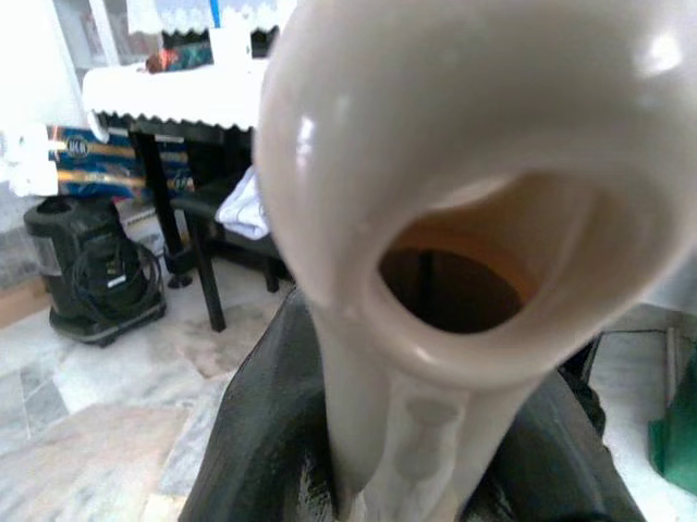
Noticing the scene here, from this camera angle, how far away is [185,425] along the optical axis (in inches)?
39.25

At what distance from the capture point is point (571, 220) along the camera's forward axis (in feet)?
0.179

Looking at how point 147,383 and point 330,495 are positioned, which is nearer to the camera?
point 330,495

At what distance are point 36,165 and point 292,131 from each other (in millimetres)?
1440

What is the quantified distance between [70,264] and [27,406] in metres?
0.352

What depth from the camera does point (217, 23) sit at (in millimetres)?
1015

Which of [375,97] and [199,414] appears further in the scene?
[199,414]

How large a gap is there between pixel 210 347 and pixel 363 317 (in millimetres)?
1259

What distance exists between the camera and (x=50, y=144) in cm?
118.1

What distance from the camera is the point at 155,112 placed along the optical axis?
108.4cm

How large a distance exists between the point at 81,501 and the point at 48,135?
35.57 inches

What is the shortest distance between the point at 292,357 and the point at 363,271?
2.4 centimetres

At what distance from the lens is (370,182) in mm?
48

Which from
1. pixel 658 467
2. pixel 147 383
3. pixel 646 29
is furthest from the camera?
pixel 147 383

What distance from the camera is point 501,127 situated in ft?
0.151

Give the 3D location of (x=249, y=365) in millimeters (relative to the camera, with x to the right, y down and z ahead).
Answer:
(-17, 18, 75)

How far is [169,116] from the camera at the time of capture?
1.061 m

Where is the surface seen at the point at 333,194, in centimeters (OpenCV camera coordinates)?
(-0.2, -0.7, 5.0)

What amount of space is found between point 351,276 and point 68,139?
1420mm

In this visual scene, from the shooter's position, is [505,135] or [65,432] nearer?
[505,135]

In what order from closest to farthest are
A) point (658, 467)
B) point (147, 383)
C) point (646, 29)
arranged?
point (646, 29) < point (658, 467) < point (147, 383)

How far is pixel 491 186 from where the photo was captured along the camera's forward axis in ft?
0.186

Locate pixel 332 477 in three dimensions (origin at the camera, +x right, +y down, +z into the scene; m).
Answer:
(-0.002, 0.031, 0.062)
